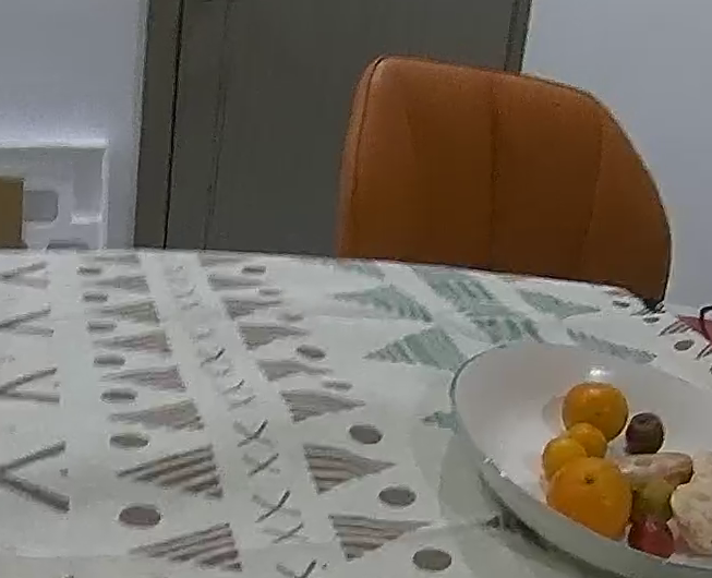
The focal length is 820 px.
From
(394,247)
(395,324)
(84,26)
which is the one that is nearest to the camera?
(395,324)

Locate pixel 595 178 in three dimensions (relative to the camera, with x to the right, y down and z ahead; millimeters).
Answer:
(315, -149, 1022)

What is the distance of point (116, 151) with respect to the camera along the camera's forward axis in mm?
1741

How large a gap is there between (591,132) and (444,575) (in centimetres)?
80.5

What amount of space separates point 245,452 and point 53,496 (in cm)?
9.7

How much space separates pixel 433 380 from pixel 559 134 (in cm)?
61.4

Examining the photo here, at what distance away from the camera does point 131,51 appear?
5.503 ft

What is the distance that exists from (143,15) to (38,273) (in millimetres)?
1262

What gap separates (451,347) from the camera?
548 mm

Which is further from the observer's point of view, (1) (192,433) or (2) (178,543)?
(1) (192,433)

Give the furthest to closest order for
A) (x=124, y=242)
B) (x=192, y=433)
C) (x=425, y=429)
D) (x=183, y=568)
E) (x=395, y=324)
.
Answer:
(x=124, y=242), (x=395, y=324), (x=425, y=429), (x=192, y=433), (x=183, y=568)

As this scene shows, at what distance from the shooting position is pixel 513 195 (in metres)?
1.007

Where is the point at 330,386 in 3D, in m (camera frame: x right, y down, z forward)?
(-0.014, 0.055, 0.459)

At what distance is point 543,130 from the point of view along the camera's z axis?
3.309ft

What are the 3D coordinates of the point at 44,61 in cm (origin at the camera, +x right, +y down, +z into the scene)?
(-64.7, -51.5, 162.8)

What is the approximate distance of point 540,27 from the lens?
186.6 centimetres

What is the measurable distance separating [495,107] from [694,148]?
593 millimetres

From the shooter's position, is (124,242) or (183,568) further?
(124,242)

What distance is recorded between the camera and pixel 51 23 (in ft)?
5.265

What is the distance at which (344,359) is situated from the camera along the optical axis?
0.507 metres

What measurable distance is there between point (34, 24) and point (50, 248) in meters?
0.510

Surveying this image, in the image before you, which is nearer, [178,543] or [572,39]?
[178,543]

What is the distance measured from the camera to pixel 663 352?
625 mm
